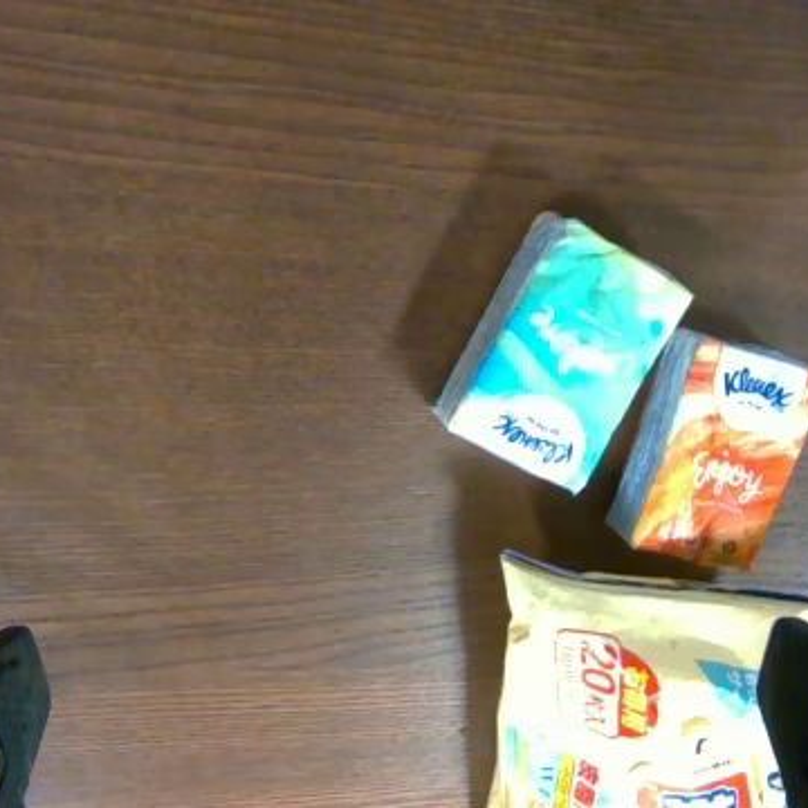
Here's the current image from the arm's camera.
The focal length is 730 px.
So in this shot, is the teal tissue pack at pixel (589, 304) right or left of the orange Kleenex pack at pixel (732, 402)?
left
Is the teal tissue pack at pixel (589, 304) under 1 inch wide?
no
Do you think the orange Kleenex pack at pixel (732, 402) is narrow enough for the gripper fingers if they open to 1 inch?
no
